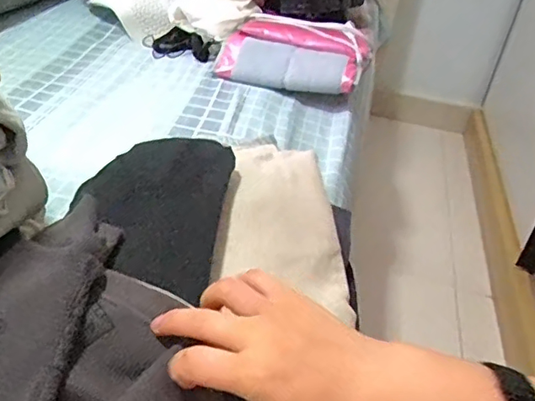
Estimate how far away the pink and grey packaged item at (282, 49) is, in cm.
104.7
